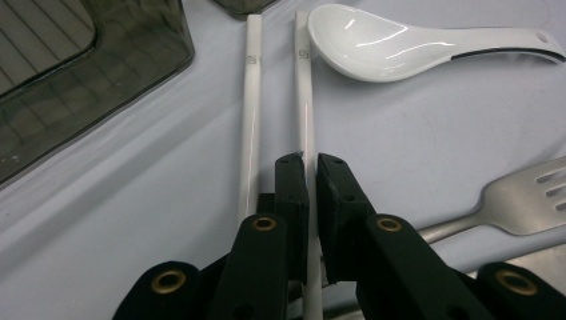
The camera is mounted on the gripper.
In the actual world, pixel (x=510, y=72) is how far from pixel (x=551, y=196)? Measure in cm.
6.6

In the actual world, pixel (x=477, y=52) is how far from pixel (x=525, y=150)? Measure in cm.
4.9

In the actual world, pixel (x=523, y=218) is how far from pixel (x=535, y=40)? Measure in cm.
8.8

